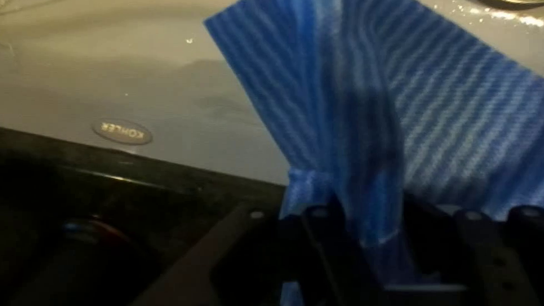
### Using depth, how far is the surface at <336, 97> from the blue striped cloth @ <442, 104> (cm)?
Around 4.7 cm.

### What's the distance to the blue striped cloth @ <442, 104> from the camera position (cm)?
Around 15.2 cm.

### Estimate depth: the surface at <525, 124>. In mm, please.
Around 152 mm.

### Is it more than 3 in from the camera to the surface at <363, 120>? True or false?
True.

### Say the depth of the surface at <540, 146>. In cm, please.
Around 15.3 cm.

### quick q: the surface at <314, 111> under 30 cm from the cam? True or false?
True.

